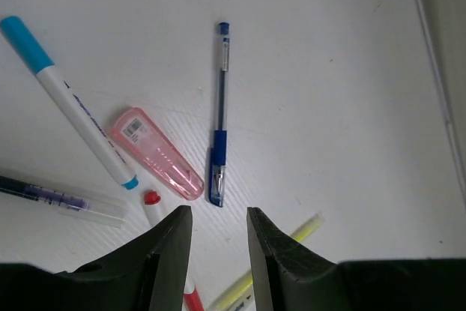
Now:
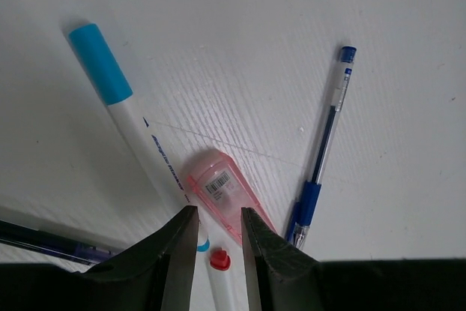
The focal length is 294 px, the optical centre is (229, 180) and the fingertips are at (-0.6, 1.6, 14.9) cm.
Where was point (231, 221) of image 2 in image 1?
[152, 160]
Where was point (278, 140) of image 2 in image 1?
[183, 99]
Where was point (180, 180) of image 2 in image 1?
[103, 130]
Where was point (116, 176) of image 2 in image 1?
[49, 127]
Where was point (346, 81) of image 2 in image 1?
[226, 47]
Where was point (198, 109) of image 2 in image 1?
[111, 76]
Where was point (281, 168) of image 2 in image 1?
[191, 121]
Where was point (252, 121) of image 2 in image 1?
[158, 84]
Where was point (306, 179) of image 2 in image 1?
[215, 128]
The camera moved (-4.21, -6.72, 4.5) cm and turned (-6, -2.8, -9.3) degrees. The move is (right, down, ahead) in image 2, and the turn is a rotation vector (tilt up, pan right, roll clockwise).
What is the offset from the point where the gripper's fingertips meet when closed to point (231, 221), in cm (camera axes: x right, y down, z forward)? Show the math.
In image 1: (152, 160)
Lens distortion: small
With the camera's turn undone = (152, 160) rotated by (6, 2.8, 9.3) degrees = (173, 118)
Shift in y = 118 - 221 = -103 px
Pixels from centre = 118 - 180 = -62 px
Depth = (focal length * move down - pixels from centre * move ahead) / shift = (294 * (-6.72) - (-62) * 4.5) / (-103) = (-1975.68 - (-279)) / (-103) = -1696.68 / (-103) = 16.5 cm
Right of the camera = (x - centre x) * depth / focal length = (231 - 229) * 16.5 / 294 = 0.1 cm
Down from the camera = (y - centre y) * depth / focal length = (221 - 180) * 16.5 / 294 = 2.3 cm
From the fingertips = (right, down, depth) - fingertips = (0.1, 2.3, 16.5) - (-0.6, 1.6, 14.9) = (0.7, 0.7, 1.6) cm
Between the fingers? maybe
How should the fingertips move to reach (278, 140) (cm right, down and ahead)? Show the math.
In image 1: (183, 99)
Lens distortion: small
With the camera's turn undone = (183, 99) rotated by (6, 2.8, 9.3) degrees = (213, 60)
Shift in y = 60 - 140 = -80 px
Pixels from centre = 60 - 180 = -120 px
Depth = (focal length * move down - pixels from centre * move ahead) / shift = (294 * (-6.72) - (-120) * 4.5) / (-80) = (-1975.68 - (-540)) / (-80) = -1435.68 / (-80) = 17.9 cm
Right of the camera = (x - centre x) * depth / focal length = (278 - 229) * 17.9 / 294 = 3.0 cm
Down from the camera = (y - centre y) * depth / focal length = (140 - 180) * 17.9 / 294 = -2.4 cm
From the fingertips = (right, down, depth) - fingertips = (3.0, -2.4, 17.9) - (-0.6, 1.6, 14.9) = (3.6, -4.0, 3.0) cm
Between the fingers? no
